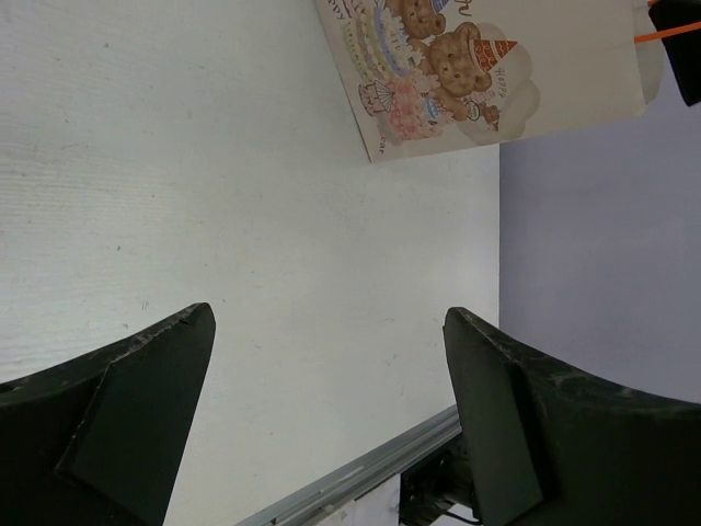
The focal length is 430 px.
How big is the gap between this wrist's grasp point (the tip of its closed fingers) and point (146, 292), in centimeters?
21.6

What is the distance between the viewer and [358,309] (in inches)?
19.52

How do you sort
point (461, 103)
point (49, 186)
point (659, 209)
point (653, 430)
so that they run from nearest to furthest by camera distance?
point (653, 430) < point (49, 186) < point (461, 103) < point (659, 209)

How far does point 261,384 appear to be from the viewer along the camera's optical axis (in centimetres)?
39.5

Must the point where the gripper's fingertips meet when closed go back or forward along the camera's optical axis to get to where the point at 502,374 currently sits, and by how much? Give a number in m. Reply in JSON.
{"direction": "back", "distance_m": 0.055}

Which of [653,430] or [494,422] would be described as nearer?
[653,430]

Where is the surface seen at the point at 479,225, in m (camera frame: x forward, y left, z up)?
(0.723, -0.230, 0.071)

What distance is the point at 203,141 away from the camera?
1.137ft

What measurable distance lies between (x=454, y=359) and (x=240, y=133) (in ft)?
1.00

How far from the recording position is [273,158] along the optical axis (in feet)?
1.31

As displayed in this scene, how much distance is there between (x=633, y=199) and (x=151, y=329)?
2.616 ft

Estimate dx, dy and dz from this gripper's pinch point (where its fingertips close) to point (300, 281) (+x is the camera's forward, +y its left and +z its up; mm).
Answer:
(279, 36, 3)

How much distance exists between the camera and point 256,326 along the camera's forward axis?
15.38 inches

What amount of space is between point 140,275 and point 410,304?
35.7 cm

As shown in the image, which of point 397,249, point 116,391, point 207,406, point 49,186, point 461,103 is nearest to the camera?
point 116,391

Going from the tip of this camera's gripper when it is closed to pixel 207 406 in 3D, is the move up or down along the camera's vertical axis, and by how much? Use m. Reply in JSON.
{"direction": "down", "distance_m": 0.098}

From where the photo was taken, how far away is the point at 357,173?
1.603 feet

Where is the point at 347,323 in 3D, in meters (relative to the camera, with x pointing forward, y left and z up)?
(0.483, -0.006, -0.063)

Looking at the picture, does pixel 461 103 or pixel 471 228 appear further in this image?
pixel 471 228

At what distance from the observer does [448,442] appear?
0.65 m

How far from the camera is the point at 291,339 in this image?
0.42 m

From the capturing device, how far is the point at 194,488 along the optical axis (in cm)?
34.7

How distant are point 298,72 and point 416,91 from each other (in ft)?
0.39

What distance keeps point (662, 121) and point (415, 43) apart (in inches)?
20.61

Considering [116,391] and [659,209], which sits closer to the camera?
[116,391]

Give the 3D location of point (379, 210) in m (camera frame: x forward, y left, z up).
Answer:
(0.521, -0.045, 0.068)

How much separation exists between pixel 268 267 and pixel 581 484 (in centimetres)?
35.1
